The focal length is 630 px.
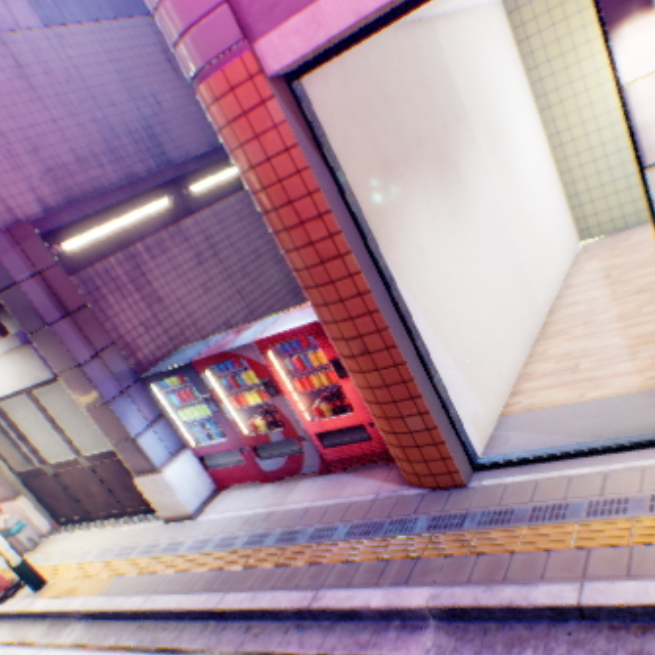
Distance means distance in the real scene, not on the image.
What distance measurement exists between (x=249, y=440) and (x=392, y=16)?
5582mm

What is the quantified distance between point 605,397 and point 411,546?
2816 mm

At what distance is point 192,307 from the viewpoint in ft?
34.6

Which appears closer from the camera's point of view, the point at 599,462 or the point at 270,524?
the point at 599,462

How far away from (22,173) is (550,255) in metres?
7.76

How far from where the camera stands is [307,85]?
6.01 metres

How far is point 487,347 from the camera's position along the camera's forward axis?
25.3ft

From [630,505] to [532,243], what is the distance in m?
5.78

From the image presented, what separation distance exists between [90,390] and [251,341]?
250 centimetres

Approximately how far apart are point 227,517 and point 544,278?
6.14 m

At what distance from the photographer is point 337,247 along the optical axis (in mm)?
5889

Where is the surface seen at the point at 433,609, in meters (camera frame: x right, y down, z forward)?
(0.91, 2.45, 5.06)

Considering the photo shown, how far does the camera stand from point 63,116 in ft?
32.2

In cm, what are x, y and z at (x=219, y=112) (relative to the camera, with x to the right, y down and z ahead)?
(-86, -178, 595)

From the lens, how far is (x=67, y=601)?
882cm

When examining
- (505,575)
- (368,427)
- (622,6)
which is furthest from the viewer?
(368,427)

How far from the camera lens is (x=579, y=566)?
15.1 feet

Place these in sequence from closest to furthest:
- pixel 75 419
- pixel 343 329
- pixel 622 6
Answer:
pixel 622 6
pixel 343 329
pixel 75 419

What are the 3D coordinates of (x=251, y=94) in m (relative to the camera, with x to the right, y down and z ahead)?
(-0.56, -1.84, 5.64)

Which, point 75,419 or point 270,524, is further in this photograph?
point 75,419

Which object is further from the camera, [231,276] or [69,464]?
[231,276]

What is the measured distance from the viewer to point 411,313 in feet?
21.1

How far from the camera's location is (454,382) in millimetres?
6810
